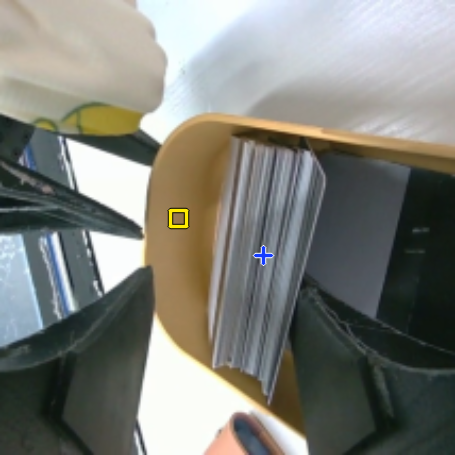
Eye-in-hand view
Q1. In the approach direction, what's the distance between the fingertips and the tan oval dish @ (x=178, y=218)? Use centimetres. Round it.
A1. 4 cm in the pointing direction.

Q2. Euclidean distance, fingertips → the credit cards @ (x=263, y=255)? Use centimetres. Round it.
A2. About 2 cm from the credit cards @ (x=263, y=255).

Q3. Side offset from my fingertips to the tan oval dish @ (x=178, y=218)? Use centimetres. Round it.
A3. Roughly 2 cm to the left.

